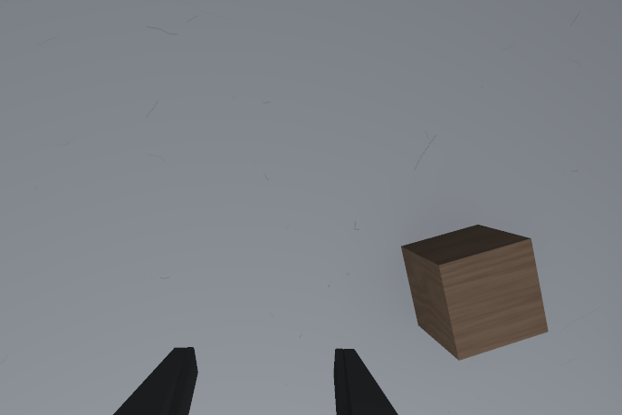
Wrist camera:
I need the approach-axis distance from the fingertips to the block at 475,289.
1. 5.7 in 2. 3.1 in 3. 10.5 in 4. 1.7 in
4

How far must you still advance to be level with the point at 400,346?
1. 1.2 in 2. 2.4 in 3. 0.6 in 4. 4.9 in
2

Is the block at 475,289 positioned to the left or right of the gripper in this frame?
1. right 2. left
1

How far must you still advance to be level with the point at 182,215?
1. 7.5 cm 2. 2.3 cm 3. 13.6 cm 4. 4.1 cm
1

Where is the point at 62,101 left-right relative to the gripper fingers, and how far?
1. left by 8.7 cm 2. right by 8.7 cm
1

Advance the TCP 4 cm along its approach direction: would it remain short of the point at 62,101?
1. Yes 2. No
1

